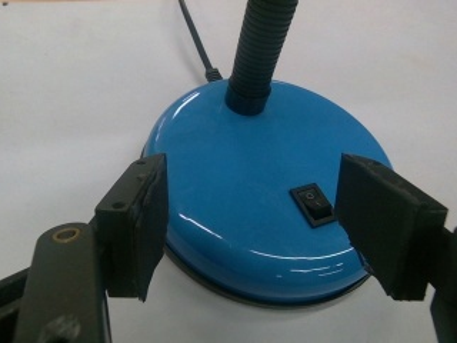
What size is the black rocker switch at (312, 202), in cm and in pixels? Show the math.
Physical size ≈ 1.9 cm
Edges: (303, 187), (325, 222)
Size in pixels = √((325 - 303)² + (222 - 187)²) = 41 px
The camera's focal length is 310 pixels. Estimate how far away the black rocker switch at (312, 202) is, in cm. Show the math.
Depth = focal length × physical size / size in pixels = 310 × 1.9 / 41 = 14.4 cm
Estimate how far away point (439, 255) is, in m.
0.069
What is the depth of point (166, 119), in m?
0.166
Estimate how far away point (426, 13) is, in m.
0.376
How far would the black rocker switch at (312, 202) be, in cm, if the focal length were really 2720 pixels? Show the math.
Depth = focal length × physical size / size in pixels = 2720 × 1.9 / 41 = 126.0 cm
